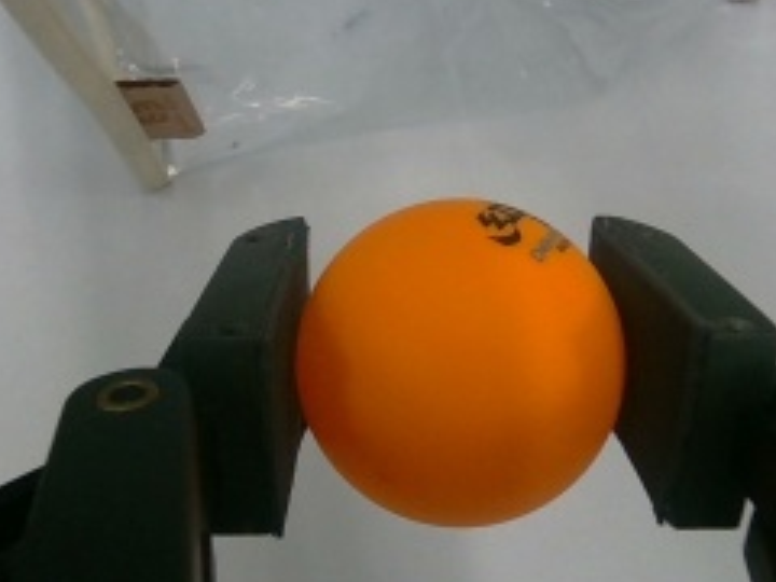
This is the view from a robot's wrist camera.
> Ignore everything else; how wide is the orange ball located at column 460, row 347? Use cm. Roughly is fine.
4cm
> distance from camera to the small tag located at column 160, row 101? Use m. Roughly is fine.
0.20m
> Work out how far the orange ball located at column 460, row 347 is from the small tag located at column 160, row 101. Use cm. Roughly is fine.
15cm
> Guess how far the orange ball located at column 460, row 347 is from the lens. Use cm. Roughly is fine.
8cm
